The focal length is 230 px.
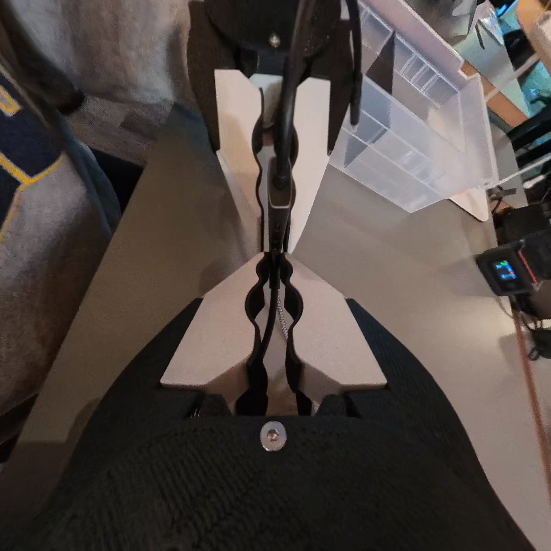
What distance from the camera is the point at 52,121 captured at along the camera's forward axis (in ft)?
0.66

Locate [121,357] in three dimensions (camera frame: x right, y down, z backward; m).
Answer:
(-0.109, 0.058, -0.164)

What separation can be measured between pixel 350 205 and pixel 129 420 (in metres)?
0.31

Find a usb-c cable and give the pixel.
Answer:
(275,268)

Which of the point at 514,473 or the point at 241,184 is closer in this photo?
the point at 241,184

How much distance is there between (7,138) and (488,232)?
64.1 cm

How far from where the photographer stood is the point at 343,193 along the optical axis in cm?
30.6

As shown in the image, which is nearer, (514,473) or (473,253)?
(514,473)

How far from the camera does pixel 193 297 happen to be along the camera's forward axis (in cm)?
19.4

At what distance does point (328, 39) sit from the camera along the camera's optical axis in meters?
0.12

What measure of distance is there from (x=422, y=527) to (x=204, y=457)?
0.132 ft

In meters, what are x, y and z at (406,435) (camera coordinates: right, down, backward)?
(0.030, 0.037, -0.054)

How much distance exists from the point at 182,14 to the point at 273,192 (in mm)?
178

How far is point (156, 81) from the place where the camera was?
198 mm

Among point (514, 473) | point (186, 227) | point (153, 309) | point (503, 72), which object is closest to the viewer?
point (153, 309)

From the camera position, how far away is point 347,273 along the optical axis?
27.1 centimetres

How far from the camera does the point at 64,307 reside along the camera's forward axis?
17.1cm

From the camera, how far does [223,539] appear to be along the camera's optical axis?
0.04 metres
